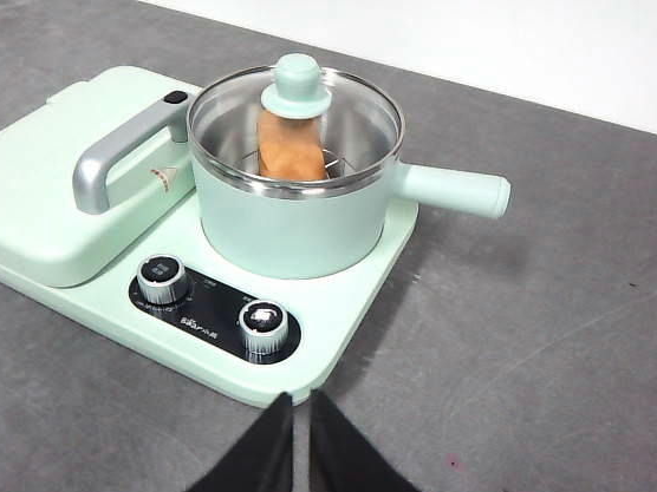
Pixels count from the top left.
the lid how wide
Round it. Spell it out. ten centimetres
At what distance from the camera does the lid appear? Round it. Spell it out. thirty-seven centimetres
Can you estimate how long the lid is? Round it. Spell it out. sixteen centimetres
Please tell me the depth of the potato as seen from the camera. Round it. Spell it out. thirty-eight centimetres
